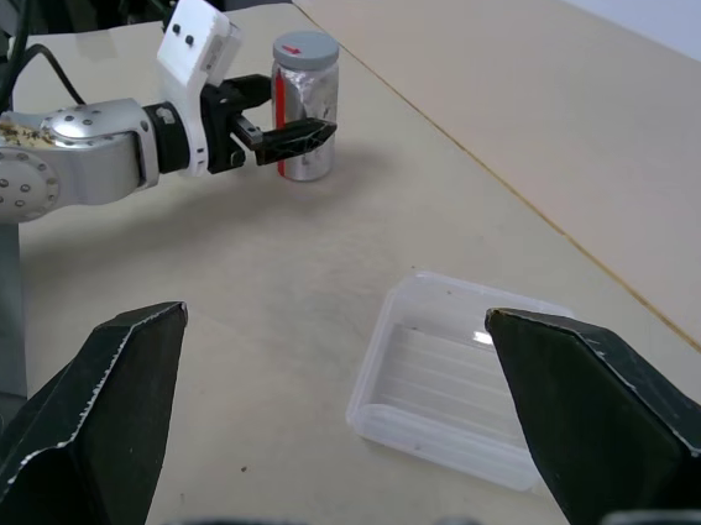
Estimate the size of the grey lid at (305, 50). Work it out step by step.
Actual span ≈ 4.7 cm
Opposite edges: (273, 50), (338, 50)
Apparent span = 338 - 273 = 65 px
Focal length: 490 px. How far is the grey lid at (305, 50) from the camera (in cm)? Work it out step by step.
Depth = focal length × actual span / apparent span = 490 × 4.7 / 65 = 35.4 cm
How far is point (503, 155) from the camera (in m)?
0.442
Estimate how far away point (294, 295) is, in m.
0.324
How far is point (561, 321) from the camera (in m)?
0.082
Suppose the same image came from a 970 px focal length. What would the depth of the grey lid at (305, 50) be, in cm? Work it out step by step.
Depth = focal length × actual span / apparent span = 970 × 4.7 / 65 = 70.1 cm
